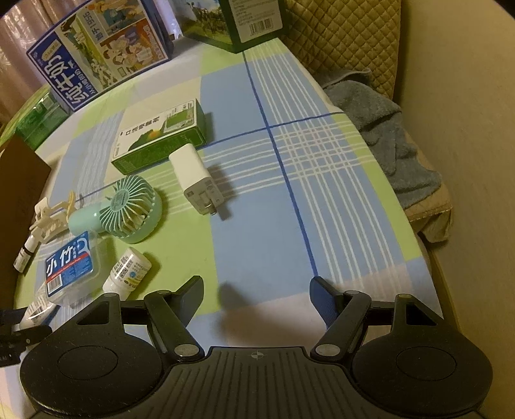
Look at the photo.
Compared with the fan, does the small white bottle @ column 126, row 273 have more room between it and the photo's top edge?
A: yes
B: no
A
Rejecting the object shown lower in the frame, which of the small white bottle @ column 126, row 273 or the charger plug would be chosen?
A: the small white bottle
B: the charger plug
B
If the camera rolled a full turn around its lens axis, which side of the image would the fan be on, left or right?
A: left
B: right
A
